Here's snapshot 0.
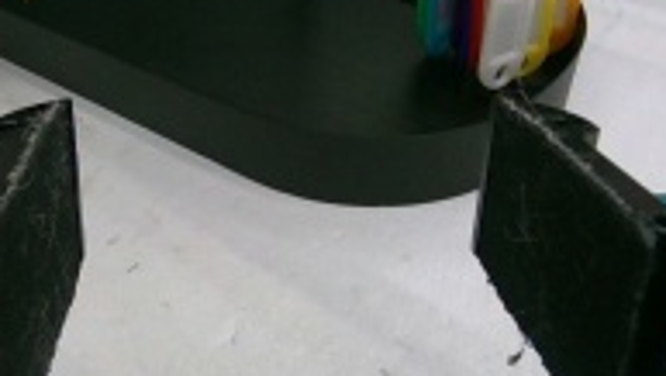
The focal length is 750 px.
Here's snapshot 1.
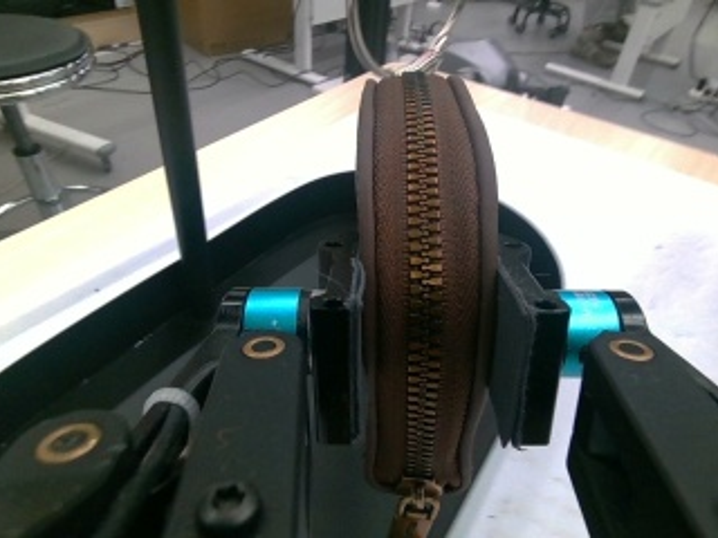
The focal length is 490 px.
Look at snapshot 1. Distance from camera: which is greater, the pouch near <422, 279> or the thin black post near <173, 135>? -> thin black post
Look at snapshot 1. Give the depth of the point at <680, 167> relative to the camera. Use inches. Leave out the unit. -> 15.9
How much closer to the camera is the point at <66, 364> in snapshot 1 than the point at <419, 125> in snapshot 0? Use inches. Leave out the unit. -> 3.6
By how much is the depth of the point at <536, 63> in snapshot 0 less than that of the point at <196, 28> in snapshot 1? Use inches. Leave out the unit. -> 76.6
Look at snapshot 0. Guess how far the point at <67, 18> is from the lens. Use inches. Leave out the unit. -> 13.4
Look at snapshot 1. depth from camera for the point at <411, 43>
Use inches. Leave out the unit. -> 95.3
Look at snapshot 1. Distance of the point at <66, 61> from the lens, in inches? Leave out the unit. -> 32.2
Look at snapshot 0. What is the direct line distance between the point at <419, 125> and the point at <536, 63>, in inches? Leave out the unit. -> 1.9
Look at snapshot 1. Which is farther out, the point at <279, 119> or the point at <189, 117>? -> point at <279, 119>
